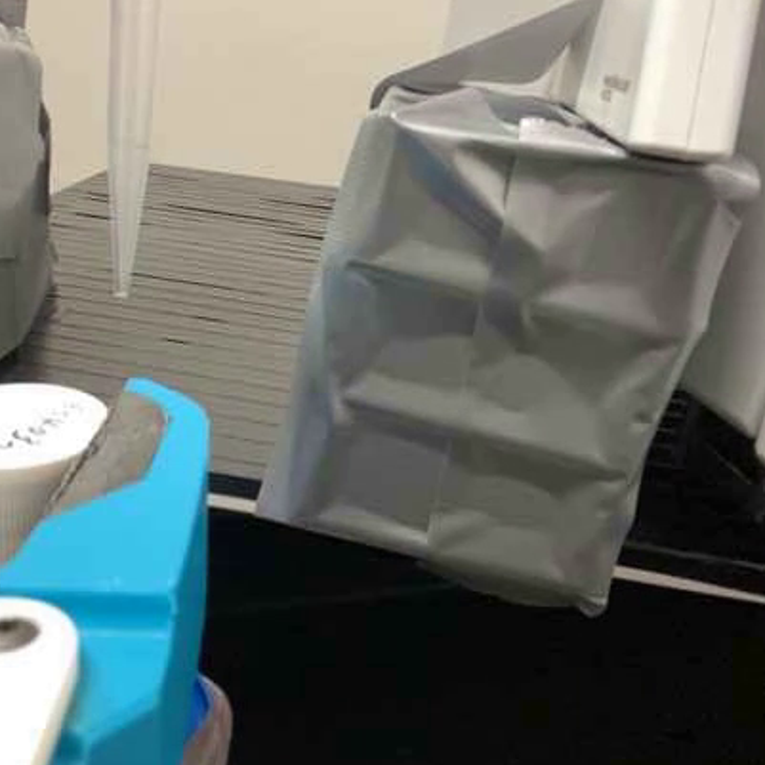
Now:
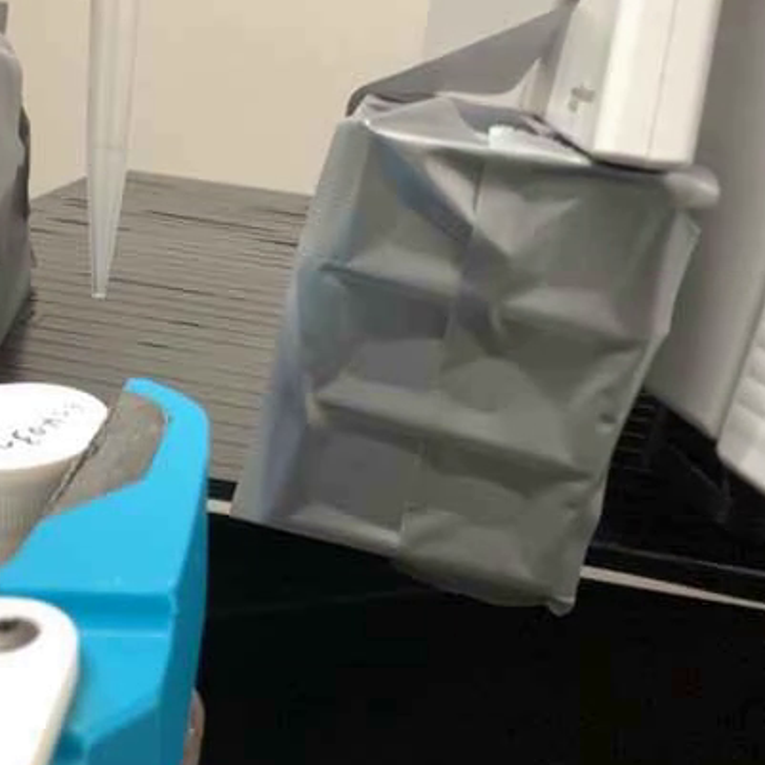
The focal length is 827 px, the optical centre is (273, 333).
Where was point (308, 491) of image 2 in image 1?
[334, 490]
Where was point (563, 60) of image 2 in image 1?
[595, 47]
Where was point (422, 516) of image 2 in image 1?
[451, 516]
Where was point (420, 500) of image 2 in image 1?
[448, 500]
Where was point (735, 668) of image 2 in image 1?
out of view
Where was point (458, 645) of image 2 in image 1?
[487, 646]
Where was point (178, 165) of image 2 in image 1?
[197, 157]
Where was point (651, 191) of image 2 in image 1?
[689, 184]
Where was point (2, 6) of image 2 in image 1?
[21, 1]
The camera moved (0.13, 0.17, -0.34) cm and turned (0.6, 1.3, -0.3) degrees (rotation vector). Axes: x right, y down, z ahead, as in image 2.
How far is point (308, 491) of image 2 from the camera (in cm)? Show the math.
Same point in image 1: (334, 490)
Lens distortion: small
With the camera's turn undone = (334, 490) rotated by (-0.6, -1.3, 0.3) degrees = (314, 499)
Parallax in y = 499 − 491 = 8 px, too small to triangulate
Depth by eye ≈ 22.1 cm
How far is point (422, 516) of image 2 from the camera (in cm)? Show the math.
Same point in image 1: (451, 516)
Lens distortion: small
With the camera's turn undone = (451, 516) rotated by (-0.6, -1.3, 0.3) degrees = (431, 525)
Parallax in x = 431 − 422 = 9 px, too small to triangulate
Depth by eye ≈ 21.9 cm
